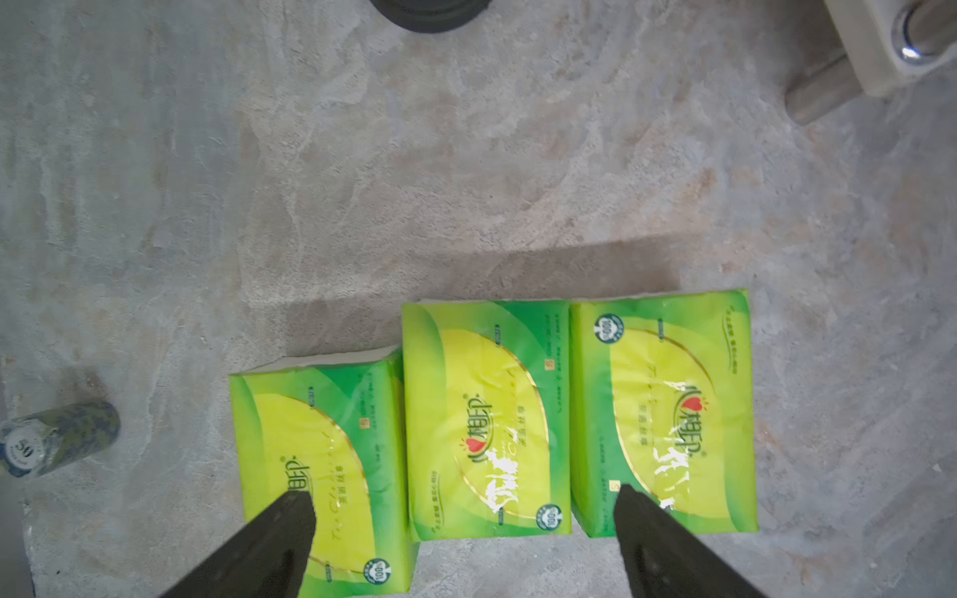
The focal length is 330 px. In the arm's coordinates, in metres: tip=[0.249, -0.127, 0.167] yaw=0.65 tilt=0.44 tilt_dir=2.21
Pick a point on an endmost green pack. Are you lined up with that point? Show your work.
Endmost green pack: pixel (663, 418)
Spot straight below the gripper: (465, 406)
Error right in the image ~ 0.109 m
Error up in the image ~ -0.006 m
Image right, in the arm's axes = (cos(yaw), sin(yaw)) = (cos(0.65), sin(0.65)) = (0.796, 0.605)
Image up, in the arm's axes = (-sin(yaw), cos(yaw)) = (-0.605, 0.796)
Move = error right * image right + error up * image up = 0.109 * (0.796, 0.605) + (-0.006) * (-0.605, 0.796) = (0.090, 0.061) m
New position = tip + move = (0.249, -0.127) + (0.090, 0.061) = (0.339, -0.066) m
Length of the move = sqrt(0.090**2 + 0.061**2) = 0.109 m
Lined up (within 0.02 m)? 0.109 >= 0.02, so no
